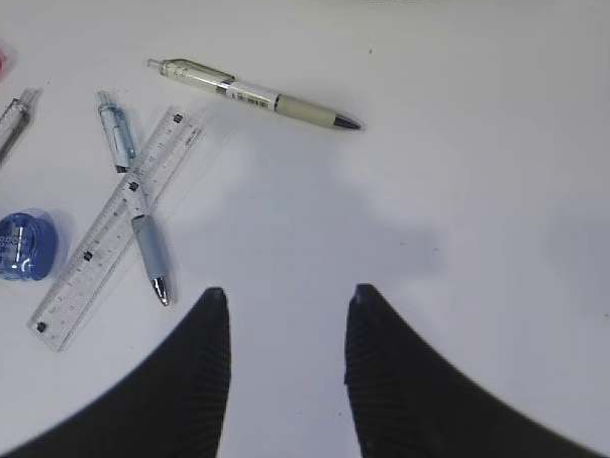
Q: With sorted(objs, key=lambda o: o.x), would the blue sharpener appear after or before a detection at the image's centre column?
A: before
Q: If only the gripper can be moved, which way, left or right, should it go in the camera image to line up with the blue sharpener?
A: left
